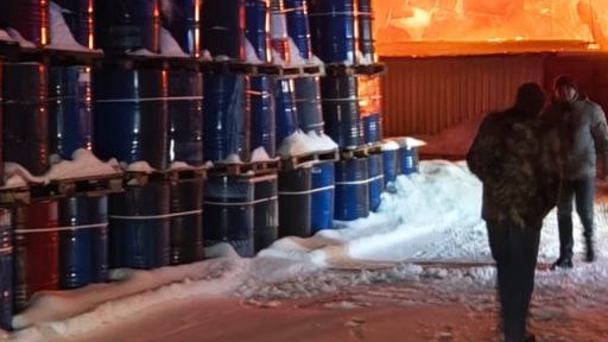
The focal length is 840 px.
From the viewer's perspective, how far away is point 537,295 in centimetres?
835

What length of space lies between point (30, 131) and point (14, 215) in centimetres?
72

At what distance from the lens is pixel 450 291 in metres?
8.31

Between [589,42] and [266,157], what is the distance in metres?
27.2

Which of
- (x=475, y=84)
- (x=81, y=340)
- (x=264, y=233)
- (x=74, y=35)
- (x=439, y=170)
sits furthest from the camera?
(x=475, y=84)

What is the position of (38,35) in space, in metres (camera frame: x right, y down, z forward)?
(-2.32, -1.18, 7.00)

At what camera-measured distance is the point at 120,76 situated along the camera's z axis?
803 cm

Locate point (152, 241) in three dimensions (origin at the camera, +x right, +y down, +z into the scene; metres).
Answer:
(-1.50, 0.69, 8.22)

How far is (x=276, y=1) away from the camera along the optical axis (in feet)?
35.8

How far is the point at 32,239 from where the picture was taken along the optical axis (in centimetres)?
700

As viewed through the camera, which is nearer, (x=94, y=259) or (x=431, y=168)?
(x=94, y=259)

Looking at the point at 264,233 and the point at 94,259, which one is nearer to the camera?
the point at 94,259

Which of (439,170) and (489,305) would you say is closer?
(489,305)

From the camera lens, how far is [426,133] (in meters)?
27.5

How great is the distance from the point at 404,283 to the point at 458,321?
142 centimetres

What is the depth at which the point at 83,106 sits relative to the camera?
300 inches

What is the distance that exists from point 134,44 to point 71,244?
2.10m

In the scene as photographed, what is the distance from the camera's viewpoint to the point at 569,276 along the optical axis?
9294mm

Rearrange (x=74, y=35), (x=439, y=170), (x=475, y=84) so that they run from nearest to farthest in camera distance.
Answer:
(x=74, y=35) → (x=439, y=170) → (x=475, y=84)

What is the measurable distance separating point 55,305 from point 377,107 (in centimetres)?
689

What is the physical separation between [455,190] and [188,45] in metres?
6.51

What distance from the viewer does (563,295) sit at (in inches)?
330

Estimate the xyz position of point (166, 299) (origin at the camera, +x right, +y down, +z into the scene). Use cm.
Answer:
(-125, 115, 757)
